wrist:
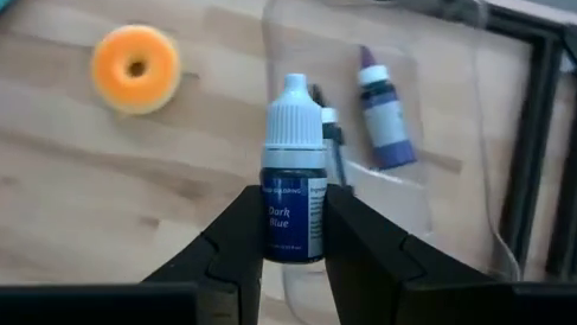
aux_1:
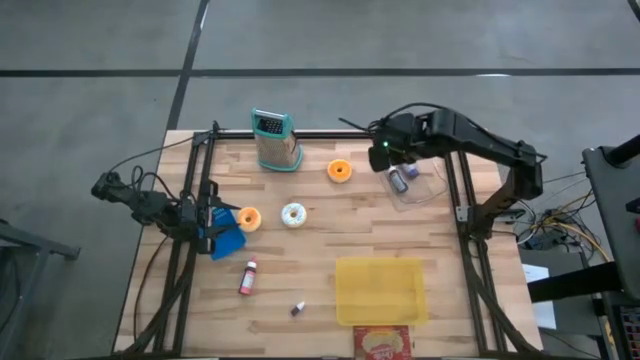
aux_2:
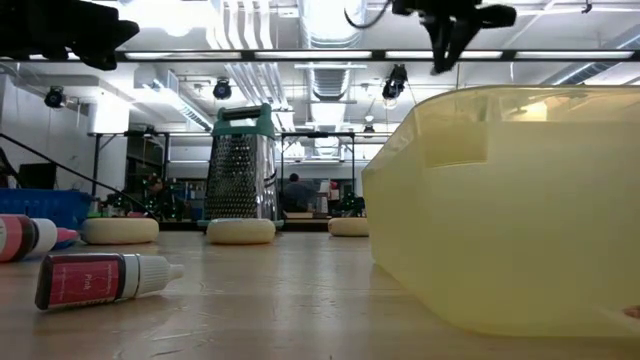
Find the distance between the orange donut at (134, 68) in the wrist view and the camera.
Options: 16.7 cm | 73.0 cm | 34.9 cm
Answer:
34.9 cm
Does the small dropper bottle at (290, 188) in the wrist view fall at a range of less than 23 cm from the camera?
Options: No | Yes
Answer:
Yes
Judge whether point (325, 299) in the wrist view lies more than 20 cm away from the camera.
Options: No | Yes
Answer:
Yes
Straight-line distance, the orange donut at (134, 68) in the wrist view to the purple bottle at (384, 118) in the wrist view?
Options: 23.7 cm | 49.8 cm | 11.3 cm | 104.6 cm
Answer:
23.7 cm
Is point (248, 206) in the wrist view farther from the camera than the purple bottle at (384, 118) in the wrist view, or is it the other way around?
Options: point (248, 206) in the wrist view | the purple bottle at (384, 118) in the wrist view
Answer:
the purple bottle at (384, 118) in the wrist view
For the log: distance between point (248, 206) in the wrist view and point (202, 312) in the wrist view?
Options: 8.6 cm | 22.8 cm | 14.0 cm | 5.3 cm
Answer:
5.3 cm
